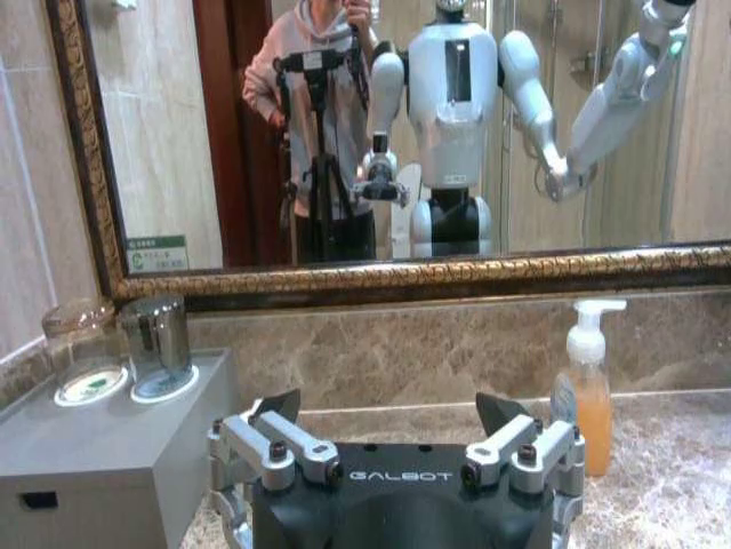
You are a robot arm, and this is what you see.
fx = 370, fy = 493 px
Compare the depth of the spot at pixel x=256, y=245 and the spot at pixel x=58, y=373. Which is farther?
The spot at pixel x=256, y=245.
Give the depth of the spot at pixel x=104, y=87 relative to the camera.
68.1 centimeters.
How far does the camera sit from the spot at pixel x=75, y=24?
49.9 centimeters.
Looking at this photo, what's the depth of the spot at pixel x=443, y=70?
76.3 centimeters.
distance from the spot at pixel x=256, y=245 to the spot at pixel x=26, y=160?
128.4 centimeters.
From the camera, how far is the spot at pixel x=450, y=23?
77.4 centimeters.
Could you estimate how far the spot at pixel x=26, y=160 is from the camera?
54.9 centimeters.
